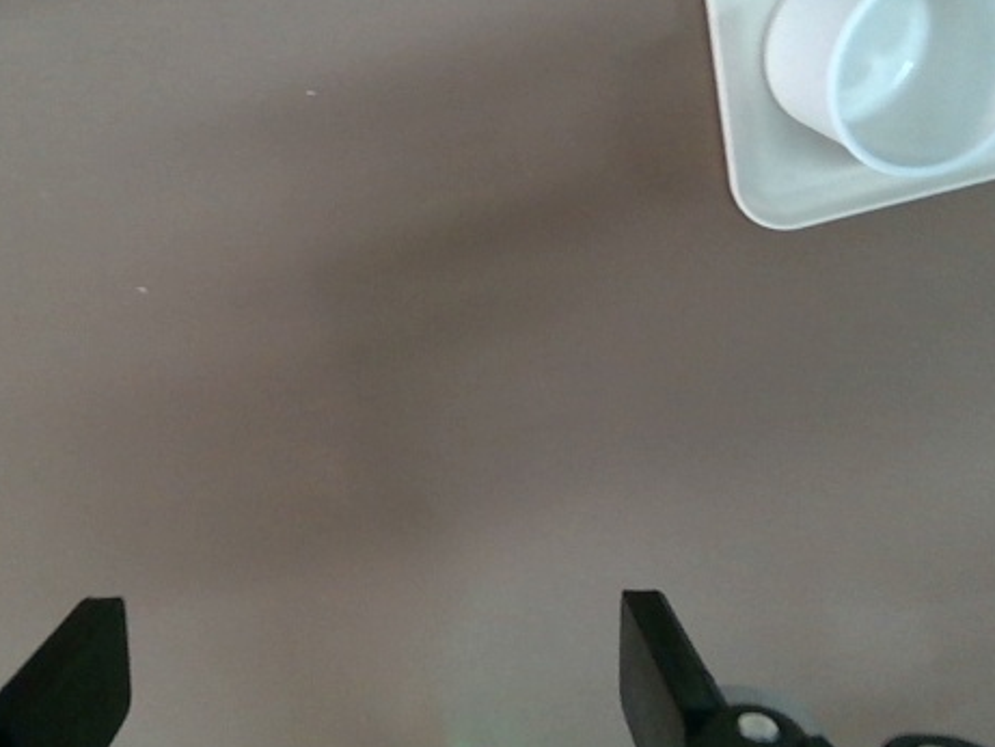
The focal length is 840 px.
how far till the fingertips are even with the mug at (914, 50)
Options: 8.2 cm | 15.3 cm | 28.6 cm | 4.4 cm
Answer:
28.6 cm
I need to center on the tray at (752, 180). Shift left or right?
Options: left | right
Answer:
right
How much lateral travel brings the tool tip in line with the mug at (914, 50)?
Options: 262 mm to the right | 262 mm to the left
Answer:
262 mm to the right
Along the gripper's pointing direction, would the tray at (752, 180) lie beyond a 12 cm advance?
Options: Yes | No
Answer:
Yes
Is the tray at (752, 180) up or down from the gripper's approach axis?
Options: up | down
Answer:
up
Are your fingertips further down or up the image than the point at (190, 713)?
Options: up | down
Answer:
up
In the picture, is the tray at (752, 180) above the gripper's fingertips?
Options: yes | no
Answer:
yes
